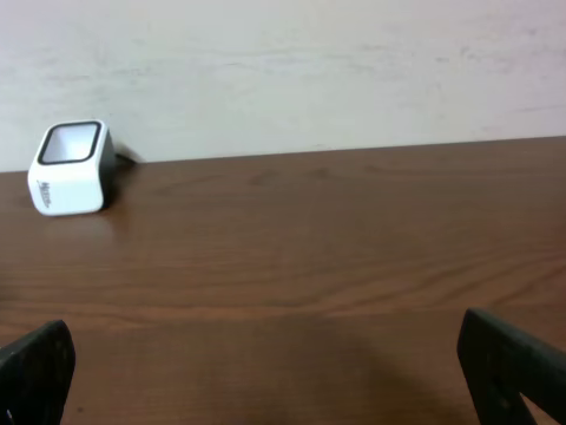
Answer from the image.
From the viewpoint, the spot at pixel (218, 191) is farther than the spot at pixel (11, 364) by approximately 43.5 cm.
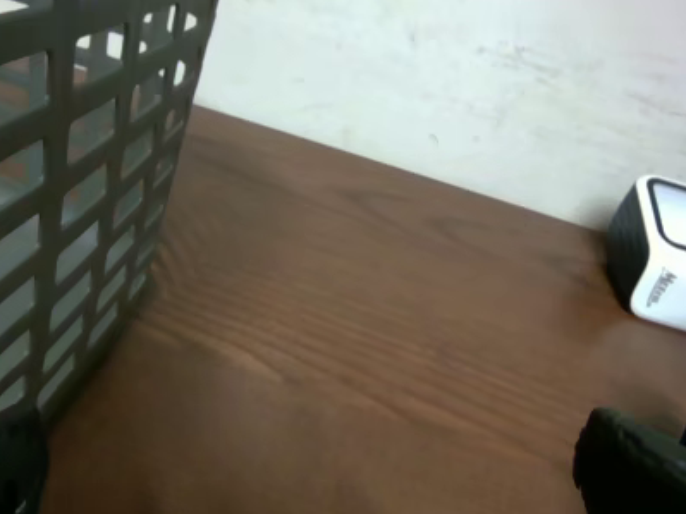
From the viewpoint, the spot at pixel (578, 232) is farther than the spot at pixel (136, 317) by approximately 26.8 cm.
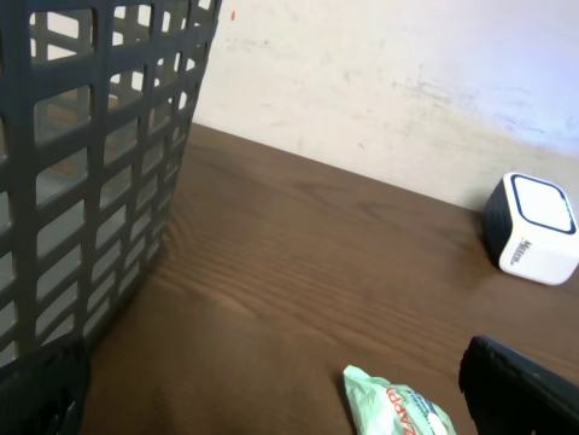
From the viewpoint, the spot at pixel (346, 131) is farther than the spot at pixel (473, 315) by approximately 18.9 cm.
